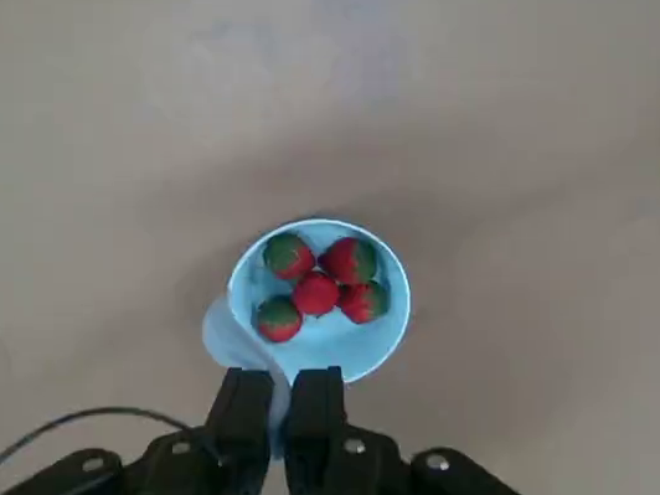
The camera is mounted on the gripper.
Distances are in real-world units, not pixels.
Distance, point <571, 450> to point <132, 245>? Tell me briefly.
Somewhere around 40.5 centimetres.
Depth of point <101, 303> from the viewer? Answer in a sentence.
The camera is 34.7 centimetres from point <101, 303>.
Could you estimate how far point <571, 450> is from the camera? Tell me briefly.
42.5 centimetres, roughly.
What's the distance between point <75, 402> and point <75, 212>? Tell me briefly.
Straight line: 15.4 centimetres.
